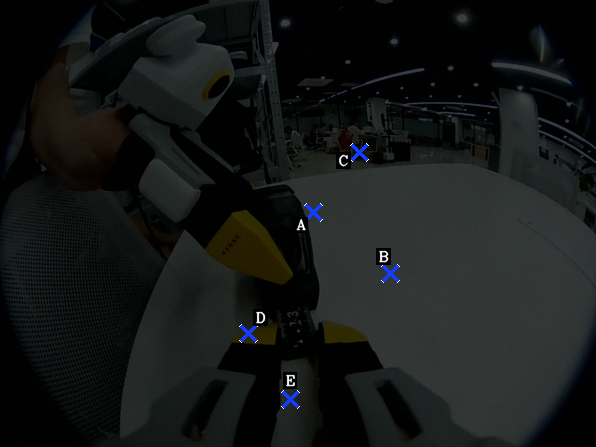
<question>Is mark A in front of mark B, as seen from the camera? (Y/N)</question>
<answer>N.</answer>
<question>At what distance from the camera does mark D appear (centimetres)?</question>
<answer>8.8</answer>
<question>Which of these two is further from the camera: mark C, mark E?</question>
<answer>mark C</answer>
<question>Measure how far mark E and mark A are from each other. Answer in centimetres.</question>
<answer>25.7</answer>
